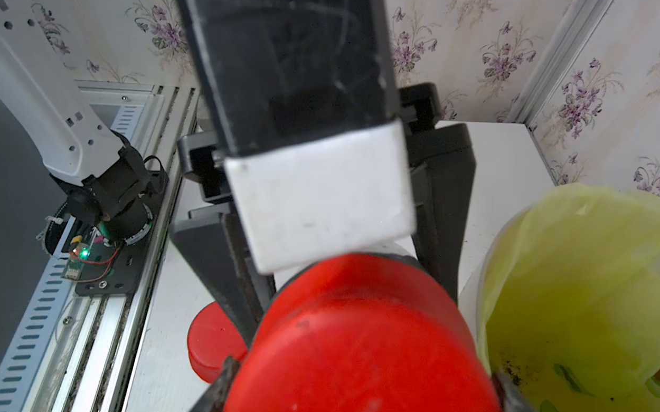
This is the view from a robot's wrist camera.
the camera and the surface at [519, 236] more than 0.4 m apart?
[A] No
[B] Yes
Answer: A
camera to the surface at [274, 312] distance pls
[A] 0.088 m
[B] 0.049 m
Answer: A
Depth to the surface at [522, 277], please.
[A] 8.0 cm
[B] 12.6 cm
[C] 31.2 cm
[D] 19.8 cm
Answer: C
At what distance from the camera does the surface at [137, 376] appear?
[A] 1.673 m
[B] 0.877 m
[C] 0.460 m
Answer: C
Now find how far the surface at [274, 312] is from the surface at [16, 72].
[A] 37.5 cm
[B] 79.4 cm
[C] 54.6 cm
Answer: A
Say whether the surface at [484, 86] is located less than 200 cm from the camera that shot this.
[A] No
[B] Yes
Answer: B
